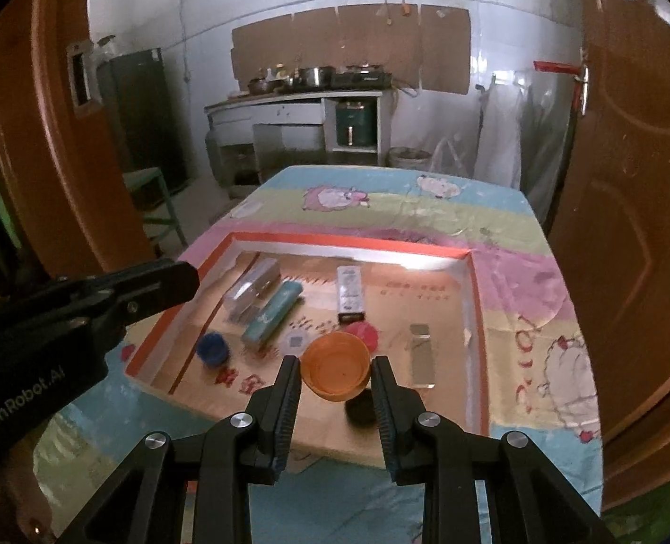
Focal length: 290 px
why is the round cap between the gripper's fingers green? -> it's actually orange, not green.
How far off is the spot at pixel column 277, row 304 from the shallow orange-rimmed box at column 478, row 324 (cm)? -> The direct distance between the shallow orange-rimmed box at column 478, row 324 and the spot at pixel column 277, row 304 works out to 18.7 cm.
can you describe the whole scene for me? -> a table covered with a colorful cartoon-print cloth stands by brown doors, with a shallow box of small objects on it and a black gripper reaching in. behind it is a room with white walls, where pots sit on a counter and brown panels cover part of the wall. a green chair stands off to the left near a dark cabinet-like shape.
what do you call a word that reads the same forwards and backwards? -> it's called a palindrome, like "level".
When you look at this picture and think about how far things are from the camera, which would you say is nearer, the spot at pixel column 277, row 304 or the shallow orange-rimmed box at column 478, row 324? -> Of the spot at pixel column 277, row 304 and the shallow orange-rimmed box at column 478, row 324, the one in front from the camera's view is the shallow orange-rimmed box at column 478, row 324.
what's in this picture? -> a black gripper holds an orange round cap over a shallow orange-rimmed box of small items, on a table with a colorful cartoon cloth.
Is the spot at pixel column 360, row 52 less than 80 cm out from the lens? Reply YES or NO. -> NO
